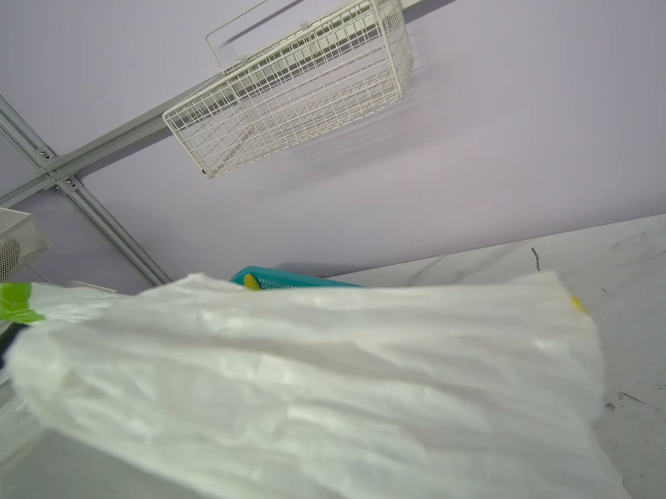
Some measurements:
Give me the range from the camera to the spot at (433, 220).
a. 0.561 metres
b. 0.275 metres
a.
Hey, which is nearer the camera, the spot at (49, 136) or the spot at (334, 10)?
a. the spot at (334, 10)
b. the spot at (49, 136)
a.
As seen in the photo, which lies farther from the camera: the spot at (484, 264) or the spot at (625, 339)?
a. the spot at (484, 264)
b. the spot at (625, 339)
a.
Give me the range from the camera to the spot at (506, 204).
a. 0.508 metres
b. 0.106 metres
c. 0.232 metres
a.
